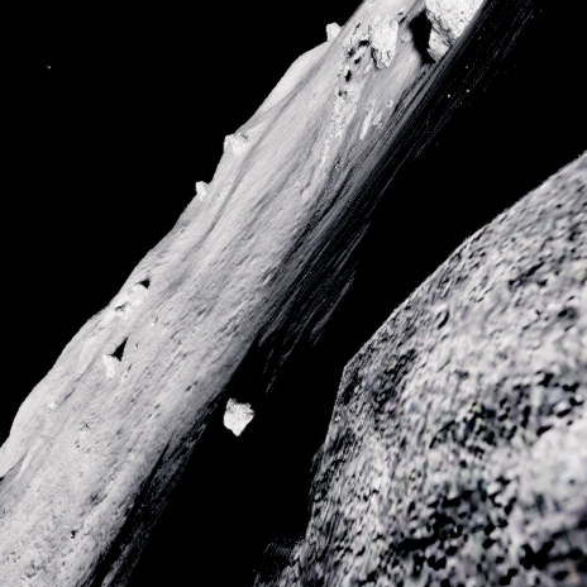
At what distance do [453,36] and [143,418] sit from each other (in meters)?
34.9

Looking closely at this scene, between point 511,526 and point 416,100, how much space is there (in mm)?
17876

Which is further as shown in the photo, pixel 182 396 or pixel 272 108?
pixel 272 108

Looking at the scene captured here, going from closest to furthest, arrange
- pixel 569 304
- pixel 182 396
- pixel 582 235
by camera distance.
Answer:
pixel 569 304 < pixel 582 235 < pixel 182 396

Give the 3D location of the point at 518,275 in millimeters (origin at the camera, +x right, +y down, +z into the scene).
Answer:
(806, -63, 1386)

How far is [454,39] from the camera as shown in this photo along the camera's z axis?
604 inches

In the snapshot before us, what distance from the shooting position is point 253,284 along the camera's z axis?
30015 mm

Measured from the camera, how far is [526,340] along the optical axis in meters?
1.19

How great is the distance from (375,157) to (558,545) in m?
19.0

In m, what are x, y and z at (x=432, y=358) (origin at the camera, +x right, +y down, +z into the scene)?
(0.57, 0.27, 1.60)

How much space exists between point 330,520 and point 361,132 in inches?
943

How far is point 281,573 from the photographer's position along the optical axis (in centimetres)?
199

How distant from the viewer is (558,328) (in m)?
1.12

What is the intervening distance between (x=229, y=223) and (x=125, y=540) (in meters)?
38.7

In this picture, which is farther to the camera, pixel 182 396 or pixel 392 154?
pixel 182 396

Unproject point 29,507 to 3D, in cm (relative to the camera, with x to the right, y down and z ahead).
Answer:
(-3239, 2681, 5139)

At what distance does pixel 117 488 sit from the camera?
30.6 metres

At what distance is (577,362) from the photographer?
3.30ft

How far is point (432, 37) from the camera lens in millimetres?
15985

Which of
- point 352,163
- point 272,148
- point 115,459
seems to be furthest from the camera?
point 272,148

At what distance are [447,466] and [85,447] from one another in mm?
56543

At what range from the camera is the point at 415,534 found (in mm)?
1232

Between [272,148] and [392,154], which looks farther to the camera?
[272,148]
